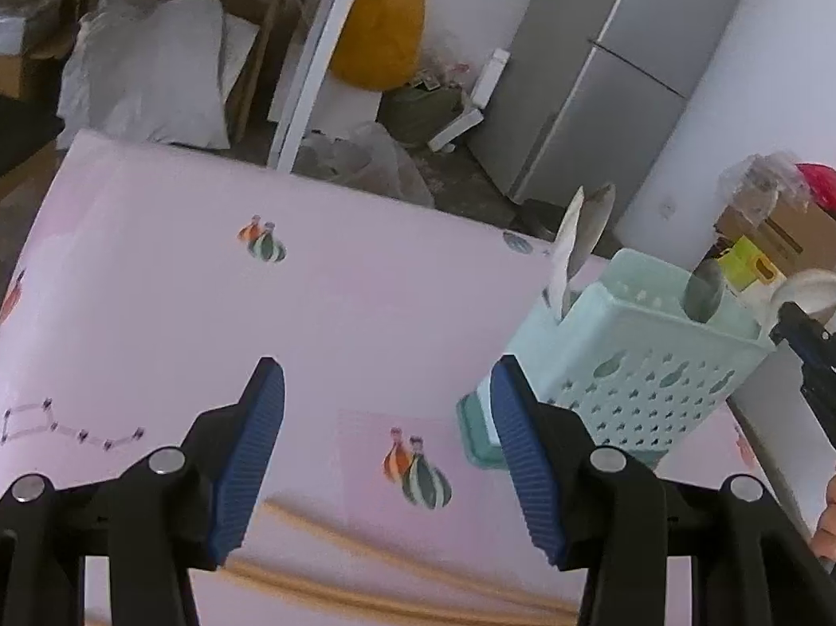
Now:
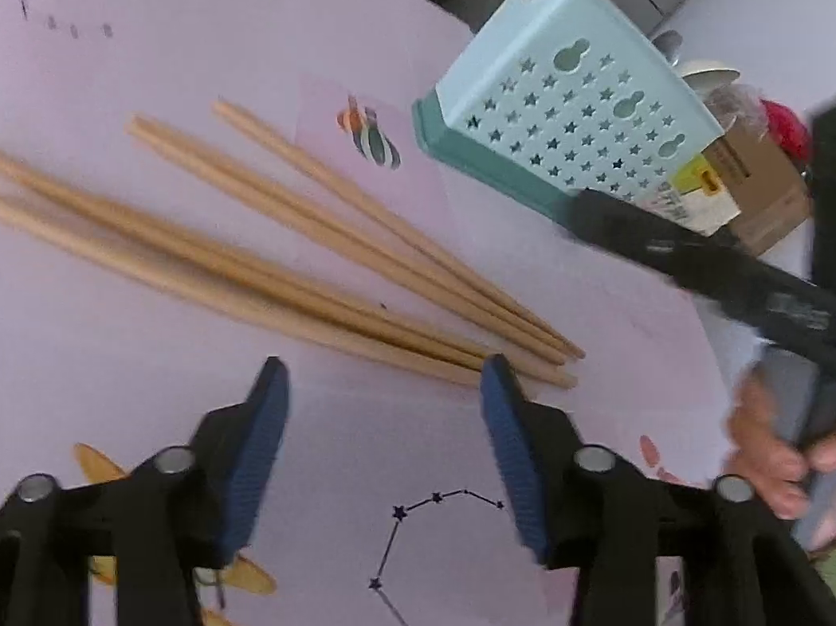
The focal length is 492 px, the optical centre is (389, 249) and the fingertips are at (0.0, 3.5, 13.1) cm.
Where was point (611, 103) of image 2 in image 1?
[657, 381]
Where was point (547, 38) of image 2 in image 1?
[584, 362]
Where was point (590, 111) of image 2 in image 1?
[636, 393]
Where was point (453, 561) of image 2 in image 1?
out of view
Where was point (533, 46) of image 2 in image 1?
[571, 371]
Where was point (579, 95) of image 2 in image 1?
[623, 387]
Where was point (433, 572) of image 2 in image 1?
out of view
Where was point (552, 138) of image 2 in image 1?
[600, 422]
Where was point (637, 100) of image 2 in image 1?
[683, 369]
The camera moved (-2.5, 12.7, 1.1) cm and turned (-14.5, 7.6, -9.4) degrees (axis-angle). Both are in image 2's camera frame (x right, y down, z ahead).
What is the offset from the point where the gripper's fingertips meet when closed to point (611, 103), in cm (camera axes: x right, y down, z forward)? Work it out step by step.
In image 1: (657, 381)
Lens distortion: too large to triangulate
Estimated depth ≈ 28.4 cm
Right of the camera ≈ 14.3 cm
Down from the camera ≈ -9.4 cm
Offset = (right, down, depth) - fingertips = (14.3, -9.4, 28.4) - (0.0, 3.5, 13.1) = (14.3, -12.9, 15.3) cm
Between the fingers? no
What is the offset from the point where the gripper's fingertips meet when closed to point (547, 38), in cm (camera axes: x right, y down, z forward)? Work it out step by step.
In image 1: (584, 362)
Lens distortion: too large to triangulate
Estimated depth ≈ 24.9 cm
Right of the camera ≈ 8.9 cm
Down from the camera ≈ -11.9 cm
Offset = (right, down, depth) - fingertips = (8.9, -11.9, 24.9) - (0.0, 3.5, 13.1) = (8.9, -15.4, 11.8) cm
Between the fingers? no
